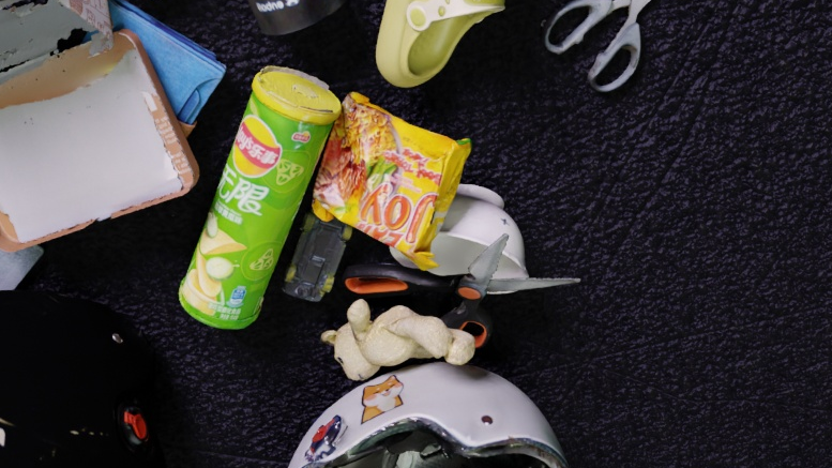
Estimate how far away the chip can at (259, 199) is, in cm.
79.8
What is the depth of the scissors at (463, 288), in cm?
82.6
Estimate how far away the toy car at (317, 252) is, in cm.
84.4
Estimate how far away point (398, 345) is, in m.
0.811
